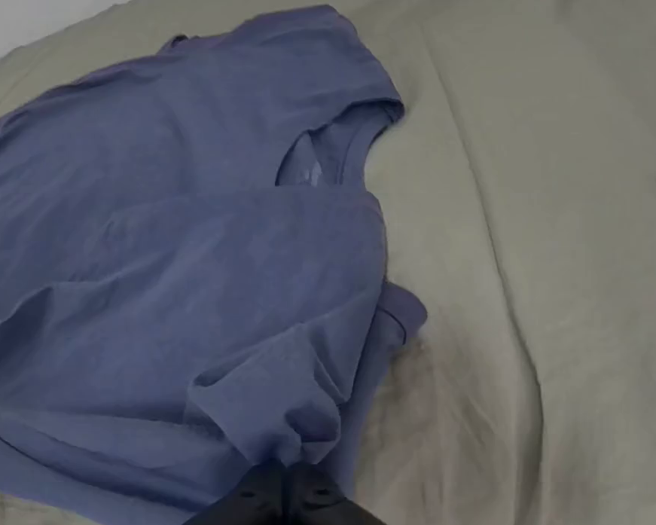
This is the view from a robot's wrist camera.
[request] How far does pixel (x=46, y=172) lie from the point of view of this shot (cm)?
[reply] 31.7
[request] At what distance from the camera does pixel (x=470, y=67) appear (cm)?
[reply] 33.1
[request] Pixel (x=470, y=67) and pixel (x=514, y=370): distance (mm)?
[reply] 269
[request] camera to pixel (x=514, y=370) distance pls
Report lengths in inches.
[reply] 6.6
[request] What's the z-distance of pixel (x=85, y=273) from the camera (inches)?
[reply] 9.2
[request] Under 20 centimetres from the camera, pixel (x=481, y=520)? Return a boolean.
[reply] true
